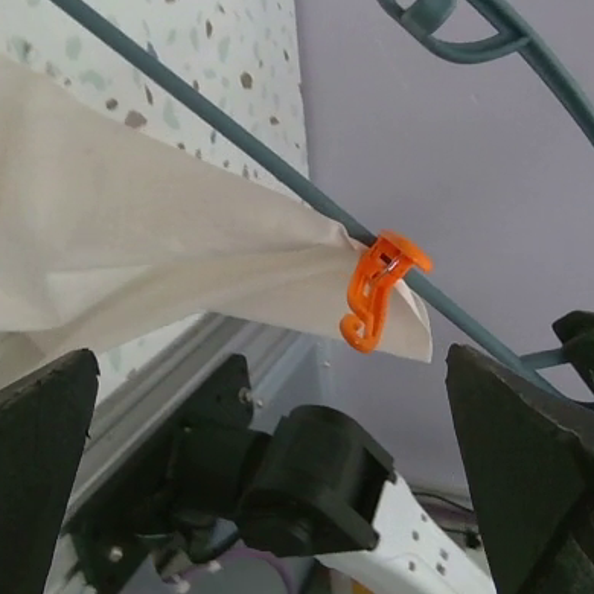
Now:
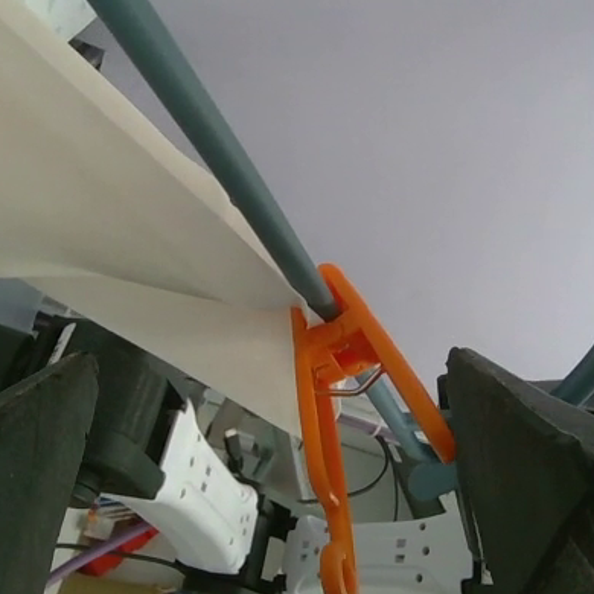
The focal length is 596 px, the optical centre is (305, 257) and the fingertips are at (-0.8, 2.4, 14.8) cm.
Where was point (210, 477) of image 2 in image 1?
[449, 563]
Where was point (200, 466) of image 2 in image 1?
[430, 545]
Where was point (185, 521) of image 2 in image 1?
out of view
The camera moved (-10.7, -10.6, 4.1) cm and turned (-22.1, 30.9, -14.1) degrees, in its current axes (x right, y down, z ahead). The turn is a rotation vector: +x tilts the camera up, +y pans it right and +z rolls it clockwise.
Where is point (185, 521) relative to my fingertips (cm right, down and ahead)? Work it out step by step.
Same point in image 1: out of view, so can't triangulate
Depth ~ 36.2 cm
Right of the camera ~ -7.4 cm
Down from the camera ~ 16.2 cm
From the fingertips = (right, down, depth) - fingertips = (-7.4, 16.2, 36.2) - (-0.8, 2.4, 14.8) = (-6.6, 13.8, 21.4) cm
Is that point where the fingertips would close? no
